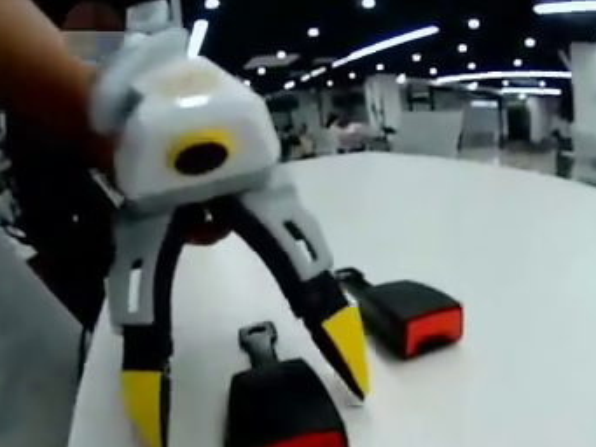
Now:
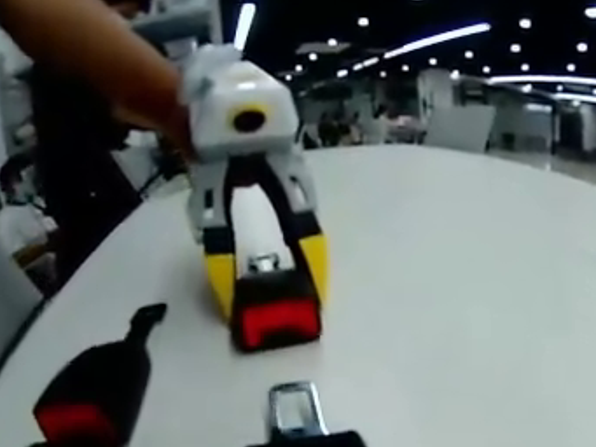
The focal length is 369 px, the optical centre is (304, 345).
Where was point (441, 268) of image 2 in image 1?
[498, 272]
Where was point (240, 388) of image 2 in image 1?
[414, 391]
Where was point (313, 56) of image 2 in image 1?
[262, 70]
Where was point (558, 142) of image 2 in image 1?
[506, 135]
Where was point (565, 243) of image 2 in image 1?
[573, 242]
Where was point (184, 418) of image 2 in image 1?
[380, 427]
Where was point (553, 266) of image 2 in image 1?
[576, 263]
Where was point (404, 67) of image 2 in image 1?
[351, 74]
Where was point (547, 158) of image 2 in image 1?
[496, 152]
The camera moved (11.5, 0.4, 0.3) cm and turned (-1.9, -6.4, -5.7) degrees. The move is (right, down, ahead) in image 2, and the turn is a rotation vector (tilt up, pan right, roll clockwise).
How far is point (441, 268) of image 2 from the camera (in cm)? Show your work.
In image 1: (498, 272)
Lens distortion: too large to triangulate
Depth ≈ 29.1 cm
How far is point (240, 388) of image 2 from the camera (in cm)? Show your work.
In image 1: (414, 391)
Lens distortion: small
Corrected for the turn = (414, 391) rotated by (1.9, 6.4, 5.7) degrees = (455, 393)
Parallax in x = 455 − 240 = 215 px
Pixels from centre = 455 − 304 = 151 px
Depth = (focal length × move right − pixels from centre × move ahead) / parallax = (369 × 11.5 − 151 × 0.3) / 215 = (4243.5 − 45.3) / 215 = 4198.2 / 215 = 19.5 cm
